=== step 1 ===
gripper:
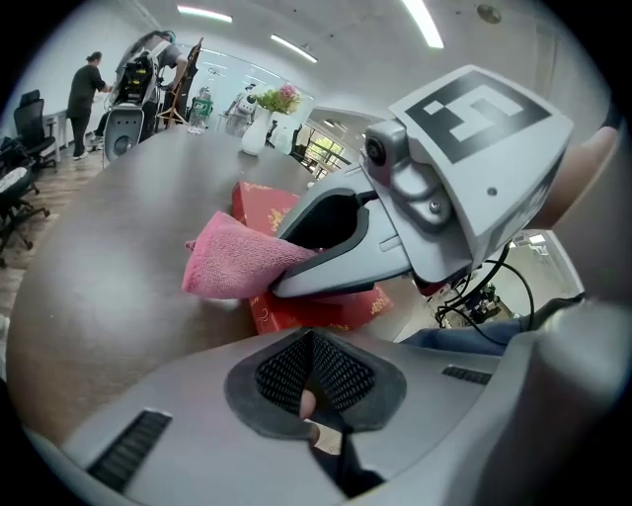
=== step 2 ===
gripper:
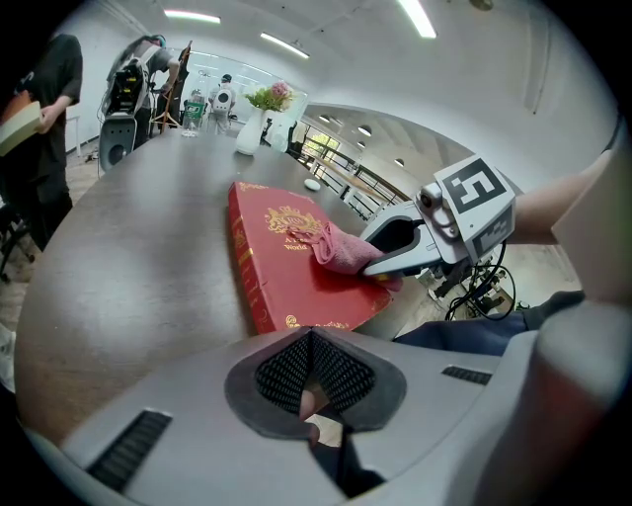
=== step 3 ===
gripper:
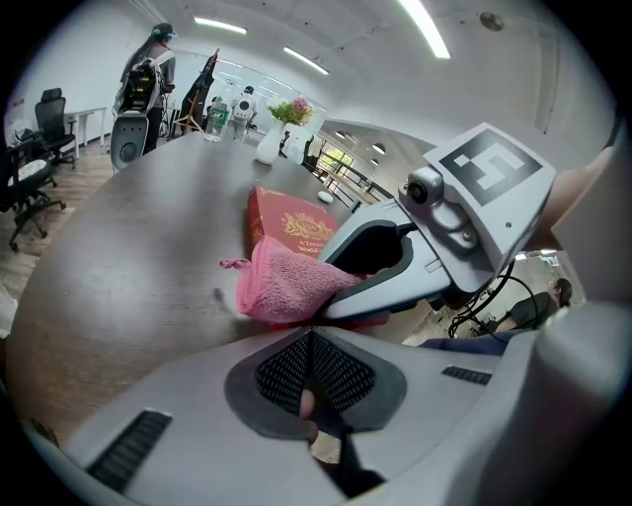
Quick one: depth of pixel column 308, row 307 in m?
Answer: 0.110
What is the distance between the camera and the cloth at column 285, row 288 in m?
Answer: 0.103
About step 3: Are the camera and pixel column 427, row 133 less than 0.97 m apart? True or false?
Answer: false
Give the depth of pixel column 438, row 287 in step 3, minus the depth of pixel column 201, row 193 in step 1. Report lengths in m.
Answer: -0.134
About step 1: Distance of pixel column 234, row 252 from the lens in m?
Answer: 0.103
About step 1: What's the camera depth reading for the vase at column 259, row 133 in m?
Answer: 0.515
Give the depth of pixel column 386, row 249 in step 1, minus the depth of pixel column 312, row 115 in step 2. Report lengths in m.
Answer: -4.069
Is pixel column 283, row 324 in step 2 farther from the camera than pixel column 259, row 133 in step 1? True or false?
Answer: false
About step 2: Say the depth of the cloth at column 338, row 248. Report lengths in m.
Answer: 0.156
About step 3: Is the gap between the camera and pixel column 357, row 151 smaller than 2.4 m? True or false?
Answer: false
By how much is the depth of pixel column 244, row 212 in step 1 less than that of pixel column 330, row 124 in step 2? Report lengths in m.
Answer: 4.058
